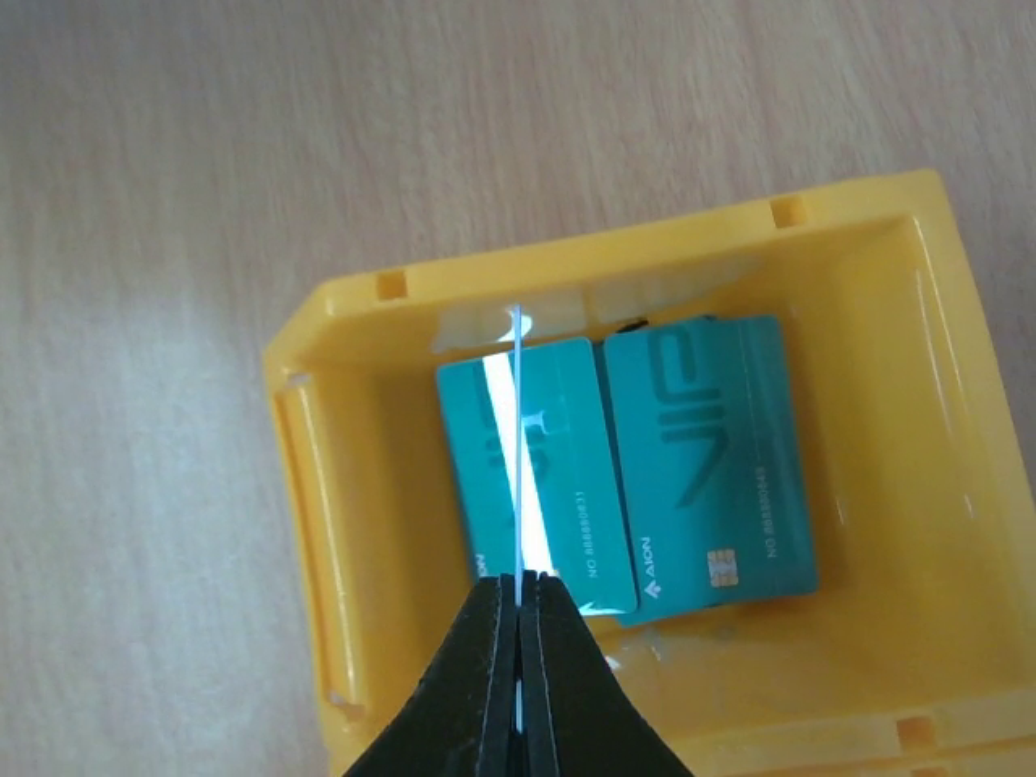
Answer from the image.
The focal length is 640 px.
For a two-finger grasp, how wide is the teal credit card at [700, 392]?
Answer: It's about 5.4 centimeters across.
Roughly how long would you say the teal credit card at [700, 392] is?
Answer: 8.7 centimeters.
